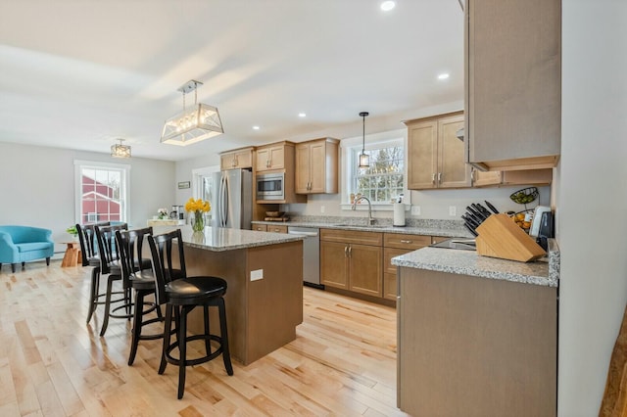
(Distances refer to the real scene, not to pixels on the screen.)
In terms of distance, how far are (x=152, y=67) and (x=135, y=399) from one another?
104 inches

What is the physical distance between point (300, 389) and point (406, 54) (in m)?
2.67

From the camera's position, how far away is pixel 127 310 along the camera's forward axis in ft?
10.0

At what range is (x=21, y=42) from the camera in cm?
227

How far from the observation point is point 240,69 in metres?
2.79

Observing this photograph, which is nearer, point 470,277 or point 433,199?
point 470,277

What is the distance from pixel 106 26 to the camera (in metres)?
2.10

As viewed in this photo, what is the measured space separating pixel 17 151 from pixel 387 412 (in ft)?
25.7

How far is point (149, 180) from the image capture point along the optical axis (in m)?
7.77

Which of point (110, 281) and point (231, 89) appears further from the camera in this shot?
point (231, 89)

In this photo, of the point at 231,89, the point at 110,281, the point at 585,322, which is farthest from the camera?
the point at 231,89

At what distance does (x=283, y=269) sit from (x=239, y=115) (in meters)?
2.61

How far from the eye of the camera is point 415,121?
358 centimetres

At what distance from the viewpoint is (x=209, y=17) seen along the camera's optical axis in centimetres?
201

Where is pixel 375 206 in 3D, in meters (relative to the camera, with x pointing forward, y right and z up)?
(4.30, 0.90, 0.04)

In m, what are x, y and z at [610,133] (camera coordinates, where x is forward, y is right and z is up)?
(0.88, 0.88, 0.22)

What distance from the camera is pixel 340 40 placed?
2.30 m

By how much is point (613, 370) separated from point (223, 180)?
209 inches

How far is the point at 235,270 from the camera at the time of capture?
229cm

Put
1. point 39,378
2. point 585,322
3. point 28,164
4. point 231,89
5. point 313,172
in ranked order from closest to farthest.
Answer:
point 585,322, point 39,378, point 231,89, point 313,172, point 28,164

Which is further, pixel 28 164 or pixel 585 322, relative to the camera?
pixel 28 164

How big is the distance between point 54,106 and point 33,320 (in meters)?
2.57

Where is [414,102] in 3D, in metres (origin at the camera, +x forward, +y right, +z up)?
(3.65, 1.24, 1.30)
